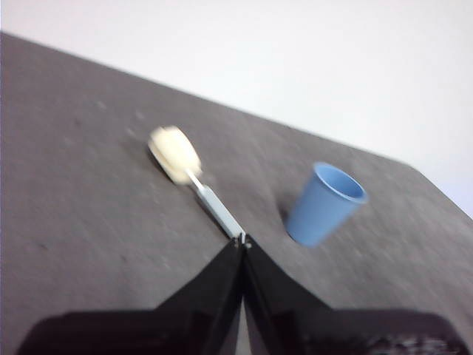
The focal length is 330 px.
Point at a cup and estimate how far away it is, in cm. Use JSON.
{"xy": [332, 195], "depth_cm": 44.6}
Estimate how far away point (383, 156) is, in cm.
106.9
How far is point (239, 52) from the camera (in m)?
0.749
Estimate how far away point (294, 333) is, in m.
0.055
